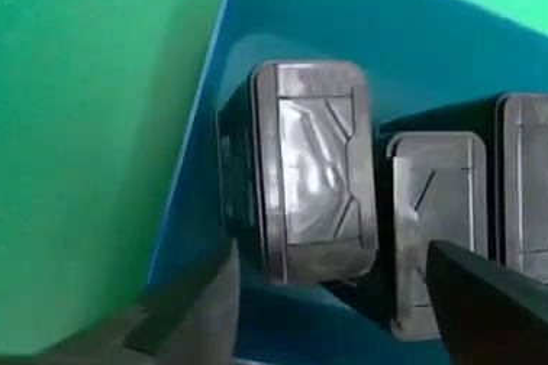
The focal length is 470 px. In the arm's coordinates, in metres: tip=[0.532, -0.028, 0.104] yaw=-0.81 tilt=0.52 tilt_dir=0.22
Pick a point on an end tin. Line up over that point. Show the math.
End tin: at (302, 167)
Going straight down, the gripper lands at: (318, 251)
Offset right in the picture: about -0.004 m
Offset up in the picture: about 0.022 m
Picture right, in the arm's axes = (cos(yaw), sin(yaw)) = (cos(-0.81), sin(-0.81)) = (0.689, -0.724)
Picture up, in the arm's axes = (-sin(yaw), cos(yaw)) = (0.724, 0.689)
Move = offset right * picture right + offset up * picture up = -0.004 * (0.689, -0.724) + 0.022 * (0.724, 0.689) = (0.013, 0.018) m
New position = tip + move = (0.532, -0.028) + (0.013, 0.018) = (0.545, -0.010) m
Length of the move = sqrt(0.013^2 + 0.018^2) = 0.022 m
Lined up already (within 0.02 m)? 0.022 >= 0.02, so no
